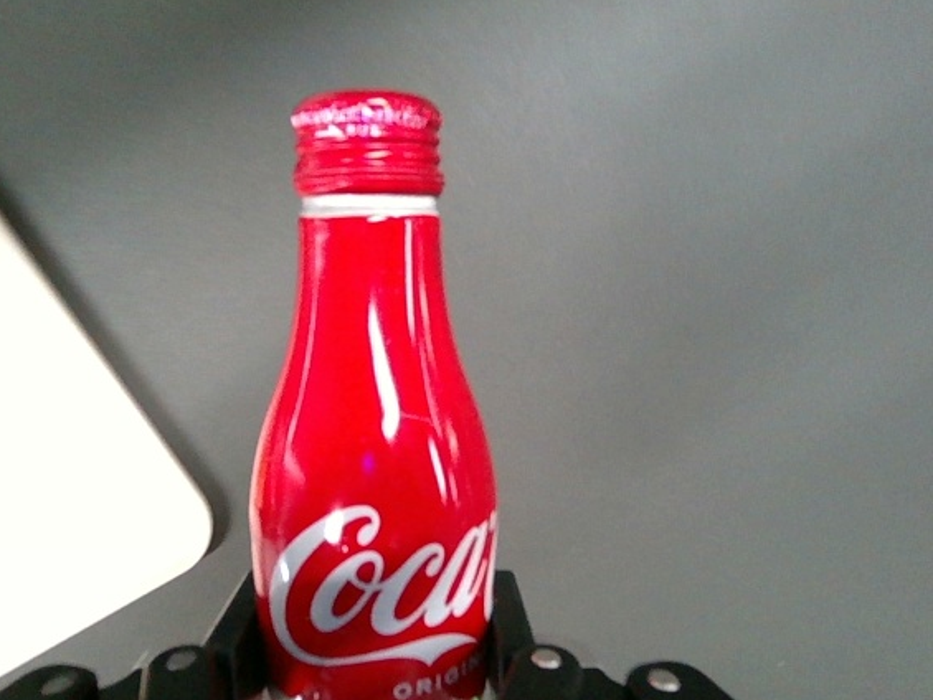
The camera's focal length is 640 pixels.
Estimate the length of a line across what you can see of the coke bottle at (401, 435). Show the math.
Real size: about 4.3 cm
Endpoints: (261, 435), (484, 435)
Apparent size = 484 - 261 = 223 px
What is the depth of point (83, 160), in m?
0.327
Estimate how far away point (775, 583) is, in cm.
41.0
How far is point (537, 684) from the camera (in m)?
0.099
